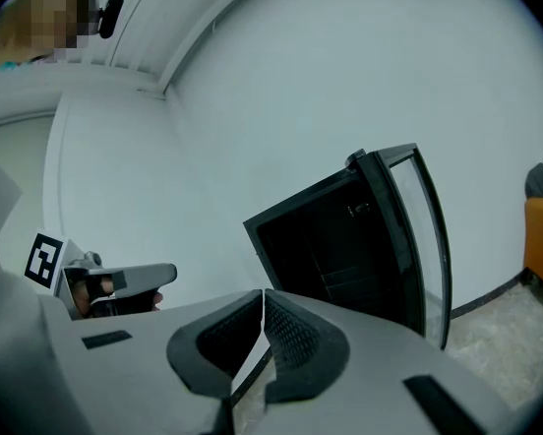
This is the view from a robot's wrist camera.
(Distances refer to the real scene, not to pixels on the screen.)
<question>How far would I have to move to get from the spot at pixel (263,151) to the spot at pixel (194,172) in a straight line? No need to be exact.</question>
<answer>68 centimetres</answer>
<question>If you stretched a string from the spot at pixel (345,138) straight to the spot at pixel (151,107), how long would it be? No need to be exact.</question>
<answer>166 centimetres</answer>
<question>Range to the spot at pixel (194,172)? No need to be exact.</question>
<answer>112 centimetres</answer>
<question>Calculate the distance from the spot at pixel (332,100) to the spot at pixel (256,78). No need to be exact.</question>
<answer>51 centimetres</answer>
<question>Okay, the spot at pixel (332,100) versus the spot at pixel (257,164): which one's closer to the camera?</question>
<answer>the spot at pixel (332,100)</answer>
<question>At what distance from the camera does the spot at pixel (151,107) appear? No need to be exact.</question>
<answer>96 centimetres</answer>
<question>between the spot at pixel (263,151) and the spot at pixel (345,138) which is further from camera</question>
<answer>the spot at pixel (263,151)</answer>
